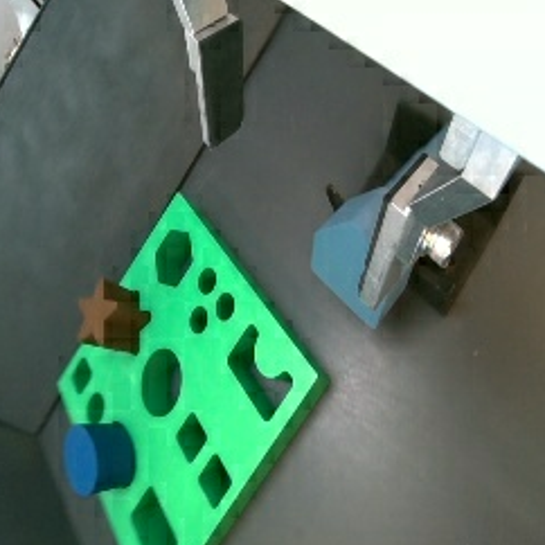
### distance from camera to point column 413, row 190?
roughly 10.8 centimeters

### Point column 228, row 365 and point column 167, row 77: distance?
roughly 28.5 centimeters

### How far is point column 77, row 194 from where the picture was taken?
roughly 43.9 centimeters

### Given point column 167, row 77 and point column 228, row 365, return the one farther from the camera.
point column 167, row 77

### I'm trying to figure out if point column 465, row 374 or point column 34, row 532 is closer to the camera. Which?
point column 465, row 374

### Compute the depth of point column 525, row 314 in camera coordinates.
roughly 30.2 centimeters

